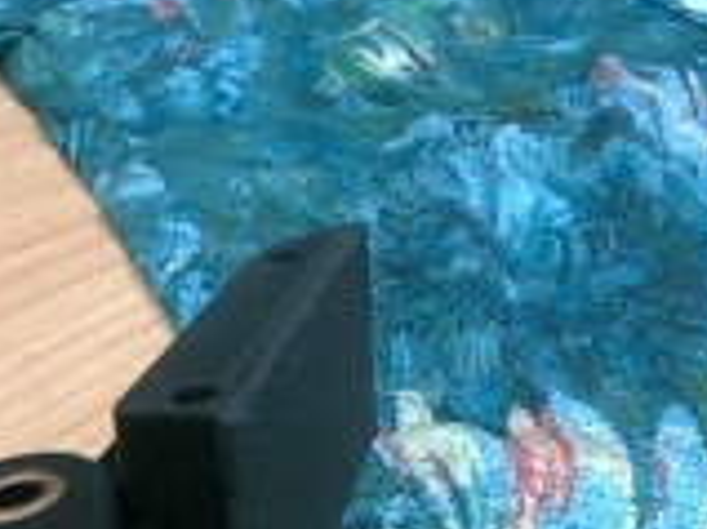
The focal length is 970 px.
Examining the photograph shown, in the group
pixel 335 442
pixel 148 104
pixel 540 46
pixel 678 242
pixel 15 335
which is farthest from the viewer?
pixel 540 46

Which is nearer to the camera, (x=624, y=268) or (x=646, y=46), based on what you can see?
(x=624, y=268)

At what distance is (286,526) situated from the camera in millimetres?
79

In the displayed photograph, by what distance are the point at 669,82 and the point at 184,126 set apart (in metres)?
0.135

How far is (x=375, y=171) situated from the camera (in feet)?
0.747

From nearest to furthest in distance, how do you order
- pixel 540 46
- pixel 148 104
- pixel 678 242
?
pixel 678 242 < pixel 148 104 < pixel 540 46

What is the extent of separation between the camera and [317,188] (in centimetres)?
22.2

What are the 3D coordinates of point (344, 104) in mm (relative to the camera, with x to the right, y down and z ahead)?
(-1, -41, 251)

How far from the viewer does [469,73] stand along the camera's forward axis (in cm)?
26.7

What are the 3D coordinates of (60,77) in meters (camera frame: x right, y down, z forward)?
(-0.069, -0.046, 0.252)

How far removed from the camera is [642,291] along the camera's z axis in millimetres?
197

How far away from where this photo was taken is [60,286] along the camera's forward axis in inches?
7.68

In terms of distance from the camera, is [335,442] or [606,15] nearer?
[335,442]

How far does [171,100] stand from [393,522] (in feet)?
0.437

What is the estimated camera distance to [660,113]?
0.832 feet

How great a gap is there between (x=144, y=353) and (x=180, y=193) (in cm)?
4.7

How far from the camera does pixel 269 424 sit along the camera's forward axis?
0.245 feet

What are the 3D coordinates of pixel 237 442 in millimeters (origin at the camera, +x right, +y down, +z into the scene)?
(-7, 12, 69)

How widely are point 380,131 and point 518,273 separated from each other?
60 millimetres

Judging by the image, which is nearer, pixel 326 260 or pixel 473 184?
pixel 326 260

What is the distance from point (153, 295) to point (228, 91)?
7.7 cm

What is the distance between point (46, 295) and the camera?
0.632 ft

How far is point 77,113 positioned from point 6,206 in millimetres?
36
